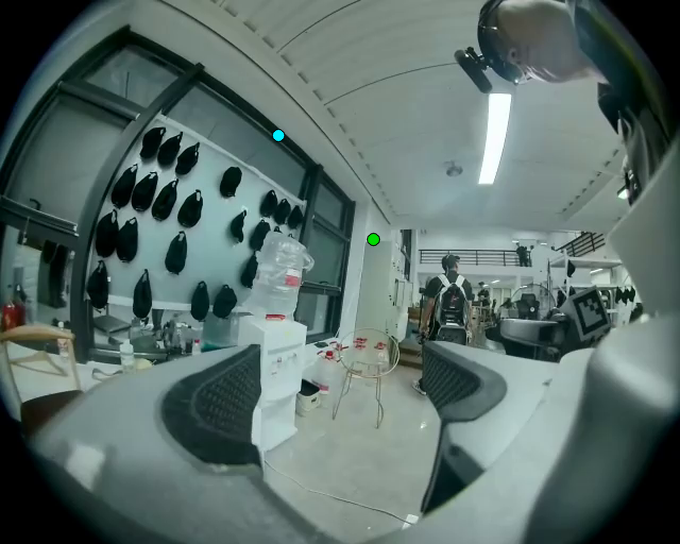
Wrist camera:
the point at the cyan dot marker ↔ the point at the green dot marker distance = 6.8 feet
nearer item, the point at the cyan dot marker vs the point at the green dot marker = the point at the cyan dot marker
